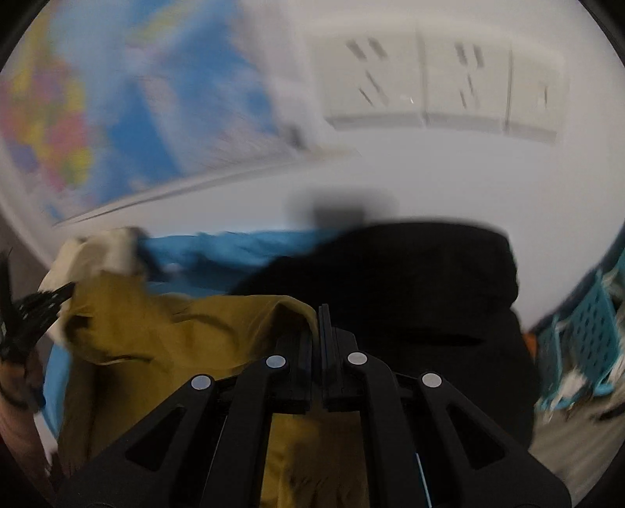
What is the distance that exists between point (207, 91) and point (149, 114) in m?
0.081

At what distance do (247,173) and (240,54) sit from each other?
0.449 feet

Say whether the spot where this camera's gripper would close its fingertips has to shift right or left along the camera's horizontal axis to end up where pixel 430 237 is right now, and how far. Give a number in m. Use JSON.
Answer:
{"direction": "right", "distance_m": 0.102}

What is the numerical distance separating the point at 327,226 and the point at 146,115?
26.5 cm

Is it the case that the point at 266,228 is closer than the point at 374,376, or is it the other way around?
the point at 374,376

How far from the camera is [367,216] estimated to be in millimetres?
284

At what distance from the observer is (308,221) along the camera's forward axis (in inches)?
12.09

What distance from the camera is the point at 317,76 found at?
0.159 m

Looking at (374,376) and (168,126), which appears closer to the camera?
(374,376)

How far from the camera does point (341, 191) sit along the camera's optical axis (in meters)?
0.259

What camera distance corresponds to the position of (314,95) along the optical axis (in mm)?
174

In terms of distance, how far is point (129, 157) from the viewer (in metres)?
0.235

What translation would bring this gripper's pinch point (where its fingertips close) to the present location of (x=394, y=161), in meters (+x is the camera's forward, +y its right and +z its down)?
(0.087, 0.080, -0.128)

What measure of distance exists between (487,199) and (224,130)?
30.0 centimetres

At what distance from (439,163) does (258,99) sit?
0.183 meters

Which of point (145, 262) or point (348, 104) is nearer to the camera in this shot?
point (348, 104)

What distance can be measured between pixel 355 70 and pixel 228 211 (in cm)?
23.7

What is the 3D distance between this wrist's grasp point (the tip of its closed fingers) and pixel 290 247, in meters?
0.211

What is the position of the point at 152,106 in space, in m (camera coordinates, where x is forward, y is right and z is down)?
(0.177, -0.168, -0.157)

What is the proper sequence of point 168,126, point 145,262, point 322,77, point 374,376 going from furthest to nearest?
point 145,262 → point 168,126 → point 322,77 → point 374,376

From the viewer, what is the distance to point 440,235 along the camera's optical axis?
0.190 metres

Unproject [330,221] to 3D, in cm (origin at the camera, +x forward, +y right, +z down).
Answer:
(30.1, 2.4, -4.2)

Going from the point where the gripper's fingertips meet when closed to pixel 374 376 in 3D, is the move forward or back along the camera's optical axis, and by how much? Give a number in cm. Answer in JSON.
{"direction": "back", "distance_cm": 6.1}

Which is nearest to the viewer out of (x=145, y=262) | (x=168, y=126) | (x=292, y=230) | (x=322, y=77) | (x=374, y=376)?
(x=374, y=376)

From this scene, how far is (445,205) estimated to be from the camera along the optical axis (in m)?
0.245

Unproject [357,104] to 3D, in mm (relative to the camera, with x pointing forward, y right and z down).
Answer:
(175, 39, -128)

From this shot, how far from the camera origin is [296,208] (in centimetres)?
29.1
